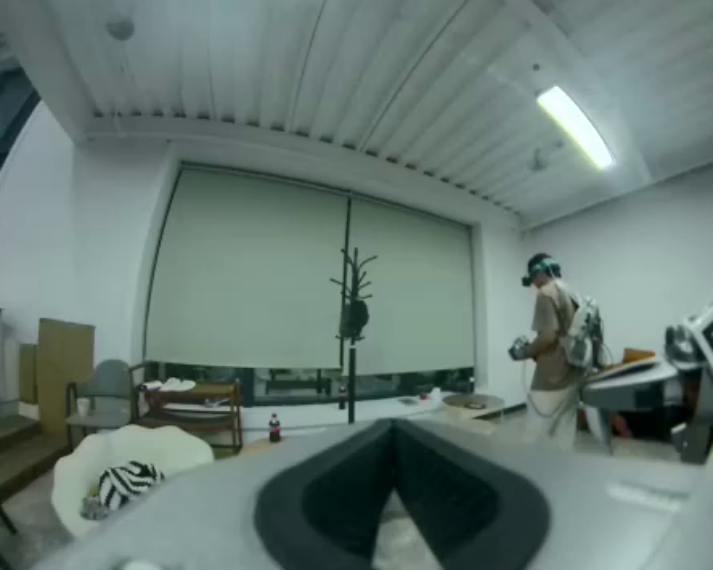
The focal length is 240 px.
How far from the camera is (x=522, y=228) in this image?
2878mm

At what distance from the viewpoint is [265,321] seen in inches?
75.93

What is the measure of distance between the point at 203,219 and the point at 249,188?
484mm

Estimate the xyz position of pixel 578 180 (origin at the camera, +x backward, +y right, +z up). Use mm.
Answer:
(-1907, 2385, 1190)

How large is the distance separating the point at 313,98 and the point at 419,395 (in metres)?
2.809

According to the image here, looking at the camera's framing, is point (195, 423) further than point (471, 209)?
No

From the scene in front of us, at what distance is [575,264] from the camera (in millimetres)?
2277

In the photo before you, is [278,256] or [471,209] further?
[471,209]

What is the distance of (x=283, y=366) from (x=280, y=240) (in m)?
1.081

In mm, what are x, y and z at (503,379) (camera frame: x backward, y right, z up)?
(-2434, 1733, -1124)

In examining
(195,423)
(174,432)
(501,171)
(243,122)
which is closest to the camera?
(174,432)

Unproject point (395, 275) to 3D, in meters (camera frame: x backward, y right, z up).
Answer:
(-2.401, 0.394, 0.100)

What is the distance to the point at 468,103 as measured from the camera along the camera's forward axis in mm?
1496

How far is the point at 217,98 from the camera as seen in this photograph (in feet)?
5.023

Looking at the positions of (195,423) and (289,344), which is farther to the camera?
(289,344)

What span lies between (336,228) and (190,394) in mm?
1756

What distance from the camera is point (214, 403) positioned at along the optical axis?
1676mm

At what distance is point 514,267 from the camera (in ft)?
9.196

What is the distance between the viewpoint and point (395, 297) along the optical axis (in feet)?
7.744

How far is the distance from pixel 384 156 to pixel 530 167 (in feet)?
4.384

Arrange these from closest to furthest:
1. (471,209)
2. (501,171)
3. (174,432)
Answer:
1. (174,432)
2. (501,171)
3. (471,209)

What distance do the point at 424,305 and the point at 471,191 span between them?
4.942ft

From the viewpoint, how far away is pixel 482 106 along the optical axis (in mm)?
1485
